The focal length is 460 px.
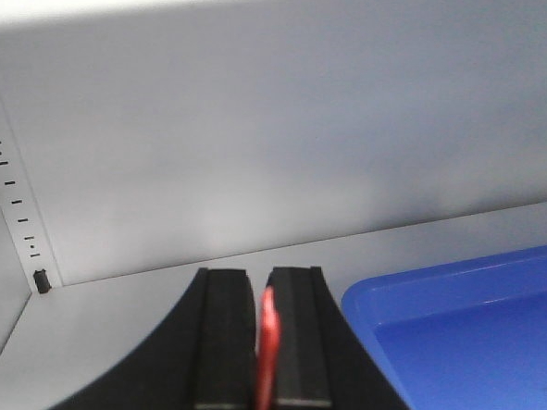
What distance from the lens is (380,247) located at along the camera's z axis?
48.2 centimetres

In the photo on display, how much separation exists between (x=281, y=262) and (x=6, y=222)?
276 millimetres

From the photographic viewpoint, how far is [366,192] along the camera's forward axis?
50.4cm

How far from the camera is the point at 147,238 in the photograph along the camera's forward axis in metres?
0.481

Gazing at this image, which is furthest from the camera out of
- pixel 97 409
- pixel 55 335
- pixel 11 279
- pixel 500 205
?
pixel 500 205

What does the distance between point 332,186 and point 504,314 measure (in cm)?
19.9

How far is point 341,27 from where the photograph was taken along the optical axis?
424 mm

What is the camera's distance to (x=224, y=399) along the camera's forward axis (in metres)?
0.071

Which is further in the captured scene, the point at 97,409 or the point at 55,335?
the point at 55,335

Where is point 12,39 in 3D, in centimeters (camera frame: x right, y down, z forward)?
(-22.1, -14.1, 37.8)

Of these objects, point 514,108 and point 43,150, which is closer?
point 43,150

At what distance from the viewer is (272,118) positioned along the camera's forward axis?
44.9 cm

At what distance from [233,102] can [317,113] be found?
85 mm

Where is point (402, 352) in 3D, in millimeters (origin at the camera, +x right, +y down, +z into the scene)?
(96, 109, 351)

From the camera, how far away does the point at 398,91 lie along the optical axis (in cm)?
46.2

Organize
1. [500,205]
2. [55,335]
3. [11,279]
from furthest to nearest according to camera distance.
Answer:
1. [500,205]
2. [11,279]
3. [55,335]

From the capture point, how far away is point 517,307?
0.382m

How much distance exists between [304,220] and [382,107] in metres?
0.146

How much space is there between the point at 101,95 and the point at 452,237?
376 millimetres

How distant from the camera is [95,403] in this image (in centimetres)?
6.3

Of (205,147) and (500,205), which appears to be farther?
(500,205)

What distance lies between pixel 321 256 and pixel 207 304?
390mm

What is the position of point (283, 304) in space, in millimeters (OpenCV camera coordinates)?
(2, 21, 95)
